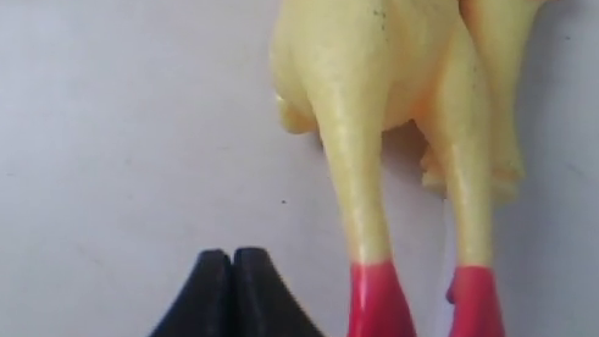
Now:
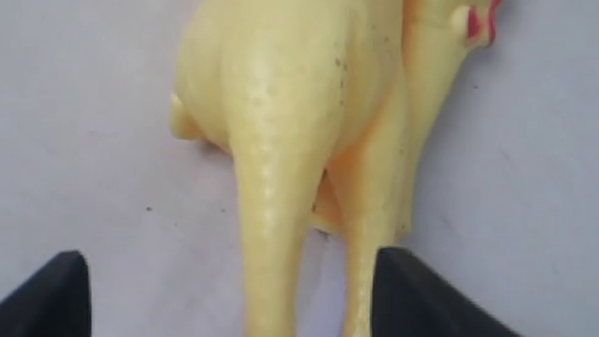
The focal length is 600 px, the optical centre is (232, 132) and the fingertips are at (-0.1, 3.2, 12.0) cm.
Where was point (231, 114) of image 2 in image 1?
[303, 74]
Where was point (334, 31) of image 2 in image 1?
out of view
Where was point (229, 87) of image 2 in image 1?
[297, 56]
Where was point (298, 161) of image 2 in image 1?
[358, 89]
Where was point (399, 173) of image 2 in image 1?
[477, 106]
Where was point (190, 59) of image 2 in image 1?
[275, 56]
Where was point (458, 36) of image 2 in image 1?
out of view
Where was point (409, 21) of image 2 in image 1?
out of view
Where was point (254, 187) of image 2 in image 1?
[327, 117]
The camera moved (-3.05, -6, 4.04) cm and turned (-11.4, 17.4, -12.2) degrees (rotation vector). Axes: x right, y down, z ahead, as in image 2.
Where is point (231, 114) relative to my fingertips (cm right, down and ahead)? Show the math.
Match in image 1: (303, 74)
Lens distortion: small
With the camera's turn undone = (303, 74) rotated by (11.4, -17.4, 12.2) degrees = (144, -54)
Parallax in y = -54 - 114 = -168 px
Pixels from centre = -54 - 132 = -186 px
Depth = (focal length · move down - pixels from centre · move ahead) / parallax = (600 · (-6) - (-186) · 4.04) / (-168) = (-3600 - (-751.44)) / (-168) = -2848.56 / (-168) = 17.0 cm
Right of the camera = (x - centre x) · depth / focal length = (231 - 232) · 17.0 / 600 = 0.0 cm
Down from the camera = (y - centre y) · depth / focal length = (114 - 132) · 17.0 / 600 = -0.5 cm
Offset = (right, down, depth) - fingertips = (0.0, -0.5, 17.0) - (-0.1, 3.2, 12.0) = (0.1, -3.7, 5.0) cm
Is that point where the fingertips would close? no
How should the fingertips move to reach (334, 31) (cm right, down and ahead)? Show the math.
Match in image 1: out of view, so can't triangulate
Estimated depth ≈ 17.0 cm
Right of the camera = (x - centre x) · depth / focal length = (334 - 232) · 17.0 / 600 = 2.9 cm
Down from the camera = (y - centre y) · depth / focal length = (31 - 132) · 17.0 / 600 = -2.9 cm
Offset = (right, down, depth) - fingertips = (2.9, -2.9, 17.0) - (-0.1, 3.2, 12.0) = (3.0, -6.1, 5.0) cm
Is that point where the fingertips would close? no
